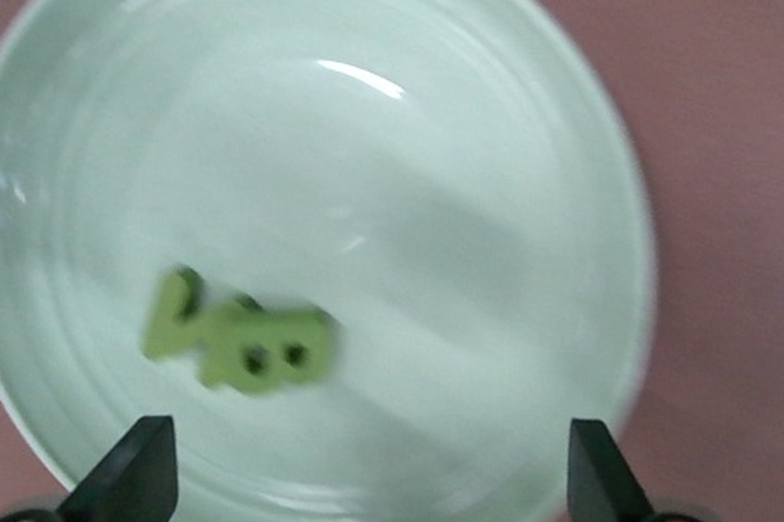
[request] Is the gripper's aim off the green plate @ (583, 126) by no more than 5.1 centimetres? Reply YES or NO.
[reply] NO
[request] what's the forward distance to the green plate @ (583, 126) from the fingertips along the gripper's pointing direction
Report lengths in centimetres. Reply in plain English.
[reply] The green plate @ (583, 126) lies ahead of the gripper tips, along the gripper axis, by 1.4 centimetres.
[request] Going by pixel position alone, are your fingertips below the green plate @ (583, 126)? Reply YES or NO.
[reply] YES.
